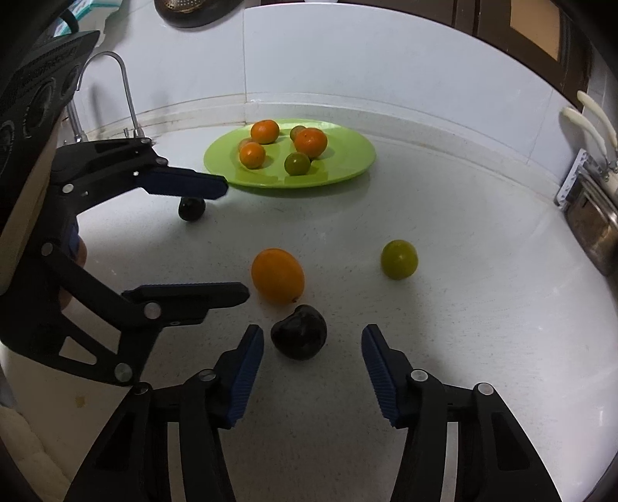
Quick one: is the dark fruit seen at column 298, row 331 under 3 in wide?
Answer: yes
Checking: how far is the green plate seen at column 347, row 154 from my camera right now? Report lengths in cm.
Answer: 27.7 cm
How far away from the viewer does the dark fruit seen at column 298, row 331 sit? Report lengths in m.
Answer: 0.120 m
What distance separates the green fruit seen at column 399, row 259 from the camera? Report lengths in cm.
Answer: 16.0 cm
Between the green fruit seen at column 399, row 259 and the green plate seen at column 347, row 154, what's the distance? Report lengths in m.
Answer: 0.181 m
